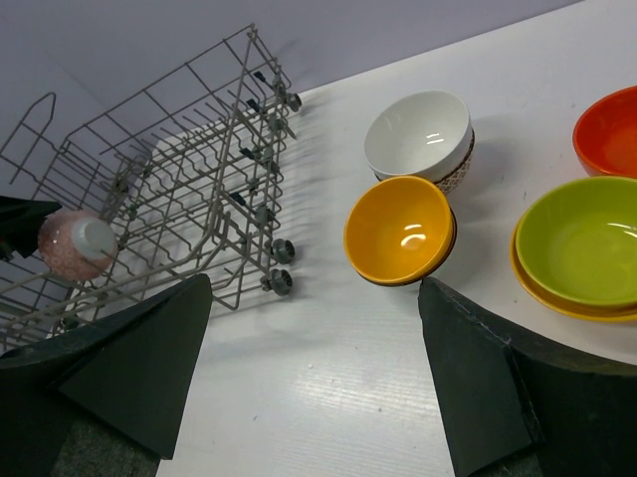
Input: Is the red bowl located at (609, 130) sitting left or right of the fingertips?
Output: right
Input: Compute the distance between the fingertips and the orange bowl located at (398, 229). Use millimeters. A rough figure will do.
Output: 282
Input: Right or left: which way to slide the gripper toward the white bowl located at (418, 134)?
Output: right
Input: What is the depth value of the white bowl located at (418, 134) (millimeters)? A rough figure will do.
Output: 454
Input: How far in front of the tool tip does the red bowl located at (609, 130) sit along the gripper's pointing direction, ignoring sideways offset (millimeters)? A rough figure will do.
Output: 235
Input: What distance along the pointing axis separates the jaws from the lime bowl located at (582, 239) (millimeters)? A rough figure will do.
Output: 136
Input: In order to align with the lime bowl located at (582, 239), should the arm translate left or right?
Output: right
